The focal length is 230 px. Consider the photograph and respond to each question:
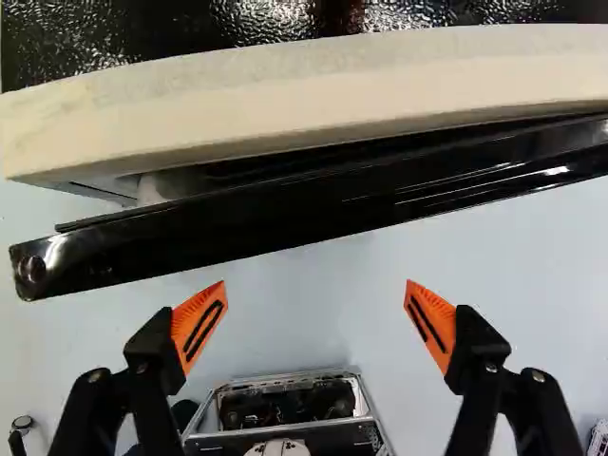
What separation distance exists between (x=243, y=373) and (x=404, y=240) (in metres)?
0.839

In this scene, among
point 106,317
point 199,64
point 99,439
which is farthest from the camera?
point 106,317

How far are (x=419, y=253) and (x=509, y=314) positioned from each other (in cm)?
48.2

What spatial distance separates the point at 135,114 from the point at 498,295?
1.256m

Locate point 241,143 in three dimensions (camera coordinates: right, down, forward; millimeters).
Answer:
(-39, -51, 122)

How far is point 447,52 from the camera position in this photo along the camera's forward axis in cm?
12.4

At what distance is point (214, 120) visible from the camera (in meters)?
0.118

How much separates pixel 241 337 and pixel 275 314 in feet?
0.527

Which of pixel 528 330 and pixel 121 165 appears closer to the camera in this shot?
pixel 121 165

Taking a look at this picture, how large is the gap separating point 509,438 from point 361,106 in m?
1.506

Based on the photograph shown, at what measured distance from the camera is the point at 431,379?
92.9 cm

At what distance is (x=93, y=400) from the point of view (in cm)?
9.4

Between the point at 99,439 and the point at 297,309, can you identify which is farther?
the point at 297,309

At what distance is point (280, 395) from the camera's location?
0.816 m

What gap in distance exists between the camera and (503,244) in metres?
0.958

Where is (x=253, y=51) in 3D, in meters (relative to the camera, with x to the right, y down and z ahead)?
(-0.032, -0.100, 0.120)

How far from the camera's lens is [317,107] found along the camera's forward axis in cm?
12.1

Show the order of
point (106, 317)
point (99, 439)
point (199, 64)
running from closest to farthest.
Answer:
point (99, 439), point (199, 64), point (106, 317)

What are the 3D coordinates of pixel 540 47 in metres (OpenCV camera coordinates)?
(0.134, -0.113, 0.127)

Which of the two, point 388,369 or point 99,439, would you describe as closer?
point 99,439

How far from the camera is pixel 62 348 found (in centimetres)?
85.6

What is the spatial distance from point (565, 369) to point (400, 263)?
0.916 m

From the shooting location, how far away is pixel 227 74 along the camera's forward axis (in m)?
0.118
